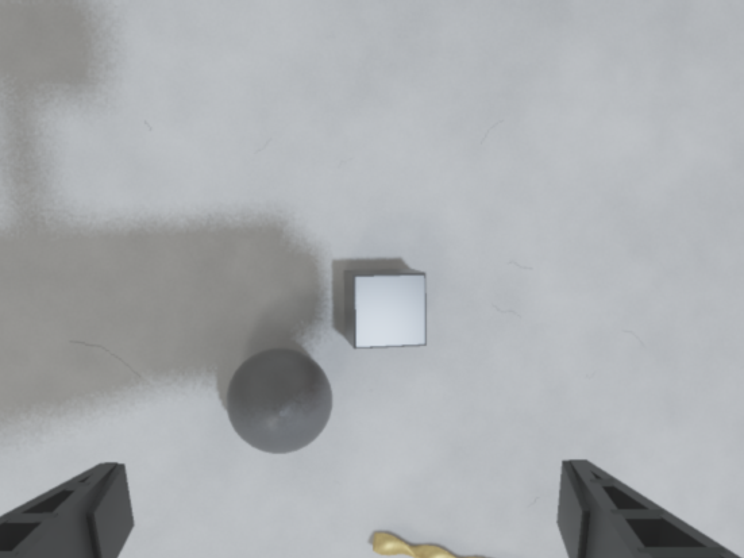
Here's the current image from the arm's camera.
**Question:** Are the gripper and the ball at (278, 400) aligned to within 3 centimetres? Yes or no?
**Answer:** No

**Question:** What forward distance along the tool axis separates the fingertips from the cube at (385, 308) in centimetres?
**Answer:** Estimated 15.2 centimetres.

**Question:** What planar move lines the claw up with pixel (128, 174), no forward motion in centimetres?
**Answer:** 9.6 centimetres to the left and 3.2 centimetres up in the tool frame.

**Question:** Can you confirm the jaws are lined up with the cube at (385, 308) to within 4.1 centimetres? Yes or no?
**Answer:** Yes

